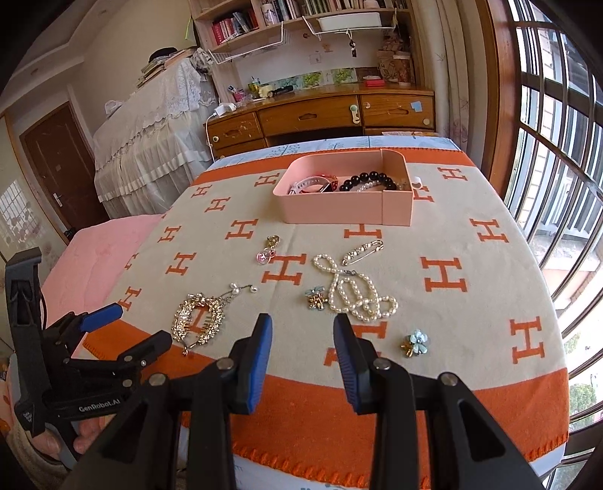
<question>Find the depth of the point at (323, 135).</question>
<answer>Roughly 1016 mm.</answer>
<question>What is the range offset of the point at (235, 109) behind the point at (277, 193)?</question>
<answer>Roughly 739 mm.</answer>
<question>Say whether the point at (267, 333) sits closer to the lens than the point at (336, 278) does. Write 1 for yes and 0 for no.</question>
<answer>1</answer>
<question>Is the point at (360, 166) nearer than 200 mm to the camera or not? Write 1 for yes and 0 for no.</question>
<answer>0</answer>
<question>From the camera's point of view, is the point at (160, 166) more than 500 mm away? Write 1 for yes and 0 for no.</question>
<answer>1</answer>
